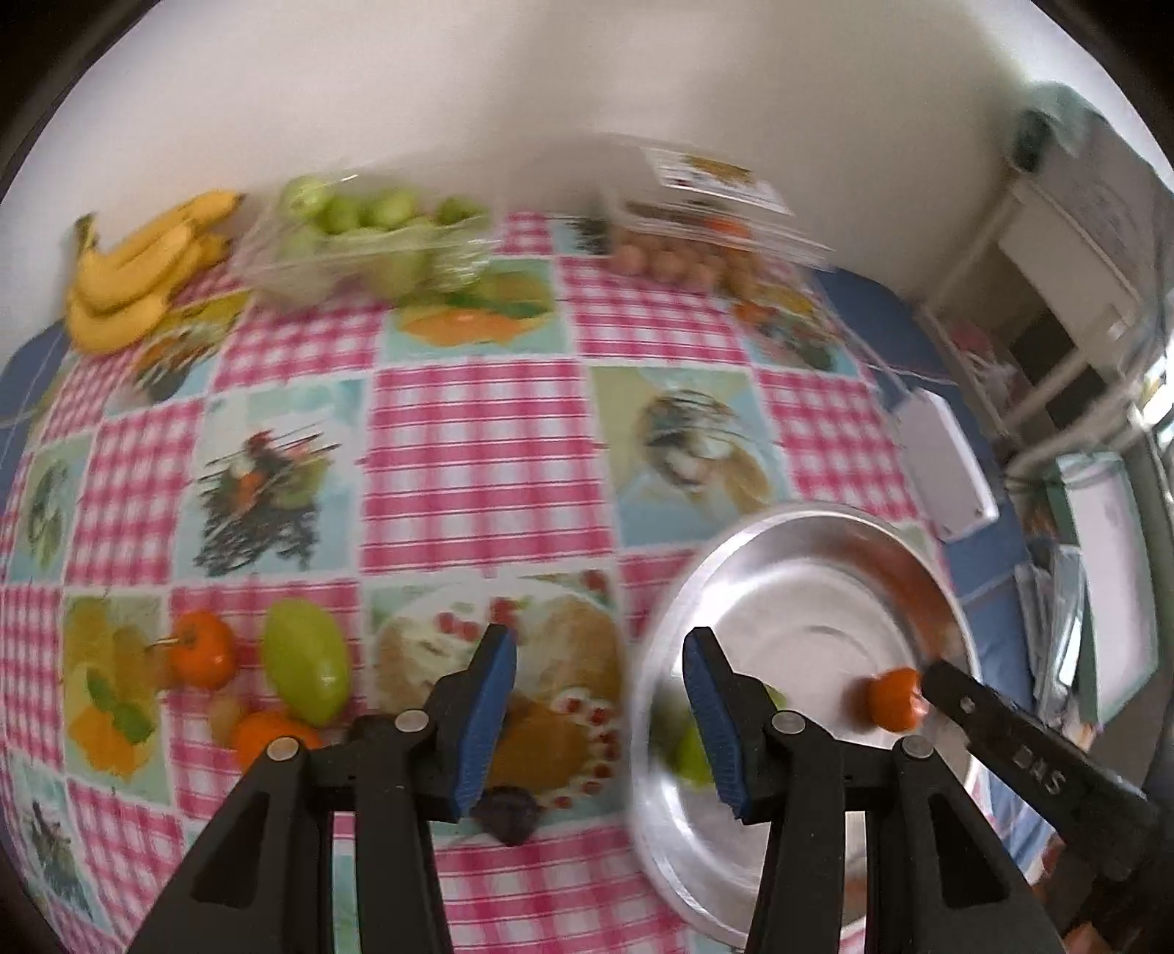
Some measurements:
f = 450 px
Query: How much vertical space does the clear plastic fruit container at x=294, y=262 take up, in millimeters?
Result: I'd say 55 millimeters.
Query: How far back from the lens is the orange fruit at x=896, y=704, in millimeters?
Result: Its depth is about 185 millimeters.
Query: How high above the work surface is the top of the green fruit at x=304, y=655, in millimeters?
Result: Its top is 32 millimeters up.
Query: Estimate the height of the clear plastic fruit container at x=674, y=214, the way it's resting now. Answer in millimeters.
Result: Its top is 85 millimeters up.
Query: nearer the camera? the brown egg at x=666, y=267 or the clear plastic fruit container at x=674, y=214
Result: It's the clear plastic fruit container.
